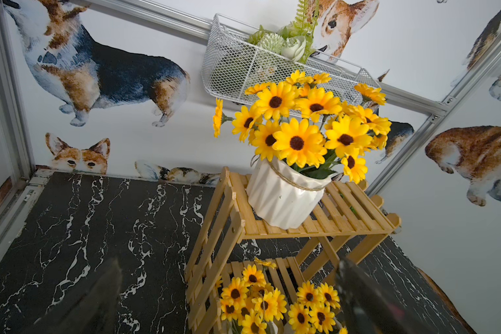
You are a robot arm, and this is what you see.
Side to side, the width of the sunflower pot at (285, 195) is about 0.087 meters.
